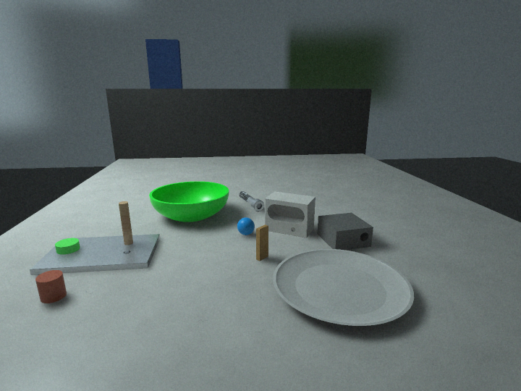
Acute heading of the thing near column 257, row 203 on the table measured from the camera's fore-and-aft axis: 26°
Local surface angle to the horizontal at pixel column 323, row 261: 15°
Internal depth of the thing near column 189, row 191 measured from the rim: 2 inches
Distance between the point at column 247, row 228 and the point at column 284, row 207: 3 inches
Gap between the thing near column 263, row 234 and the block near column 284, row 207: 3 inches
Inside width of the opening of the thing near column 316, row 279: 6 inches
